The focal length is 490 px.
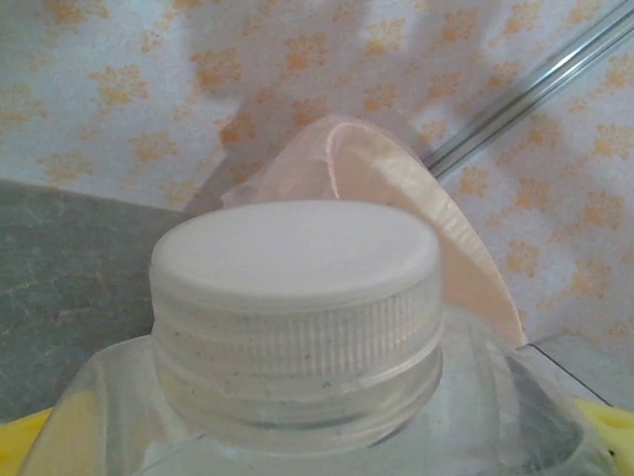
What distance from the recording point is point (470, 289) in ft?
1.678

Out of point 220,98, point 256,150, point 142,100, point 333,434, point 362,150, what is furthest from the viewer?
point 256,150

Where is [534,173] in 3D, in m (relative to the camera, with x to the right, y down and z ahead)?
(0.316, -0.093, 0.700)

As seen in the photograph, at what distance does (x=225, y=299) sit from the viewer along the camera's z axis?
76mm

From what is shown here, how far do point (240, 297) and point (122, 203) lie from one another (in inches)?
22.93

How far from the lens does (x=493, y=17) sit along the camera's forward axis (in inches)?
22.55

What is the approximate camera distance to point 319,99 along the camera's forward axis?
588 millimetres

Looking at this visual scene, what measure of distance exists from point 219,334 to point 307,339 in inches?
0.54

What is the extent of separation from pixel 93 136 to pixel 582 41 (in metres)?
0.635

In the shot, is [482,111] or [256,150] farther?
[482,111]

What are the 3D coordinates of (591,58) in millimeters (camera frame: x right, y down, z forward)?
(376, -245, 657)

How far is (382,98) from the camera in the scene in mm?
628

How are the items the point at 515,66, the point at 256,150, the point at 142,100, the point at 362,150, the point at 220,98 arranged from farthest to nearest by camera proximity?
the point at 515,66 → the point at 256,150 → the point at 220,98 → the point at 142,100 → the point at 362,150

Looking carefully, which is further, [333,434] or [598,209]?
[598,209]

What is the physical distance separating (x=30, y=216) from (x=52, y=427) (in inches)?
19.82

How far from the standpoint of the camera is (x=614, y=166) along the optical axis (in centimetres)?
63.4

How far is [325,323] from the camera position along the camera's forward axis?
0.246 ft

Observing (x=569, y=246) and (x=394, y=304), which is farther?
(x=569, y=246)

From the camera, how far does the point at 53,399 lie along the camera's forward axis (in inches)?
16.60

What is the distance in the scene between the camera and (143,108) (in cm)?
50.2

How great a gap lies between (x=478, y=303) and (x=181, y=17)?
15.72 inches

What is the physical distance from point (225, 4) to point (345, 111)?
0.226 meters

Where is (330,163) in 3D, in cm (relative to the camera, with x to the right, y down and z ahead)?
(1.0, -5.4, 35.8)
